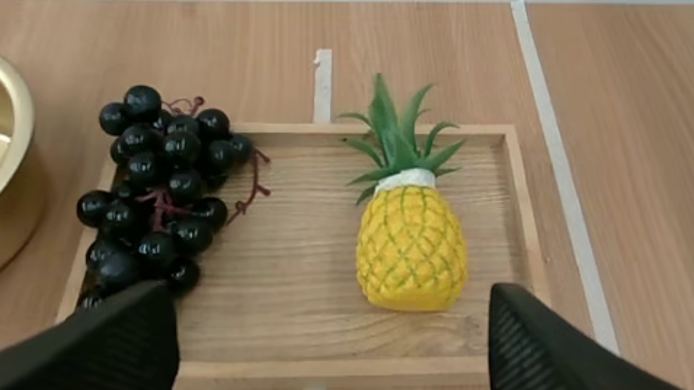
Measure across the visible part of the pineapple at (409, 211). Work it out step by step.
Actual span ≈ 10.9 cm
Opposite edges: (401, 118), (418, 310)
Apparent span = sqrt((418 - 401)^2 + (310 - 118)^2) = 193 px
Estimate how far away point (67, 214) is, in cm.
34.8
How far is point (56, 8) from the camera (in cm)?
45.1
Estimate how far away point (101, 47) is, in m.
0.430
